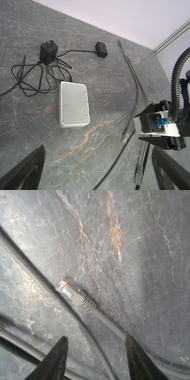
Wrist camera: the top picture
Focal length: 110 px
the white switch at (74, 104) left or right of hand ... left
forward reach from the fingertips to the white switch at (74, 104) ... 6.4 in
